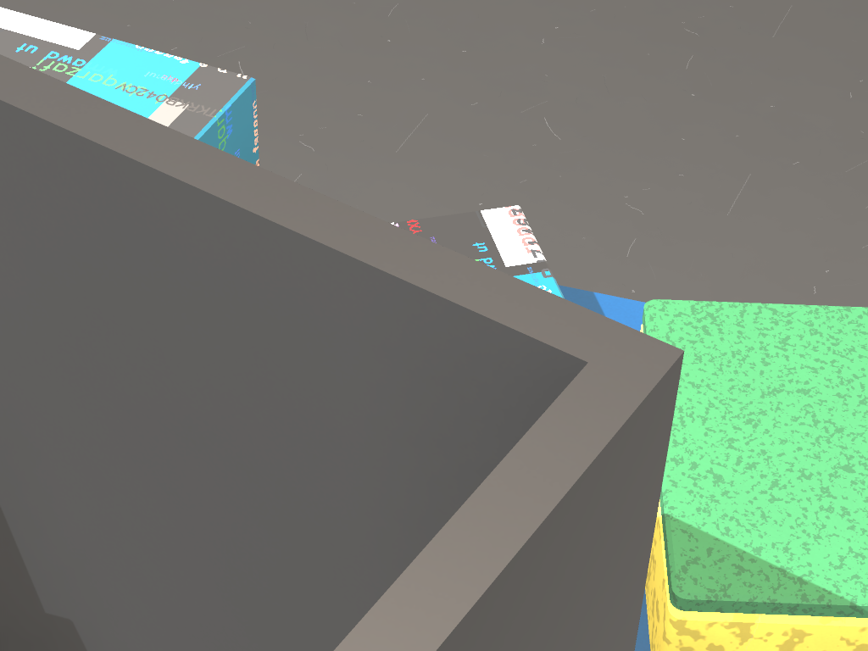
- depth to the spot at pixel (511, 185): 180.5 cm.
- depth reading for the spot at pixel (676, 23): 204.5 cm.
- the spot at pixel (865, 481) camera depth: 41.0 cm.
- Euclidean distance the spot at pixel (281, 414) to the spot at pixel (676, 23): 181.7 cm.
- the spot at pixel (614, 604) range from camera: 26.7 cm.
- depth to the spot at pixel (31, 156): 28.9 cm.
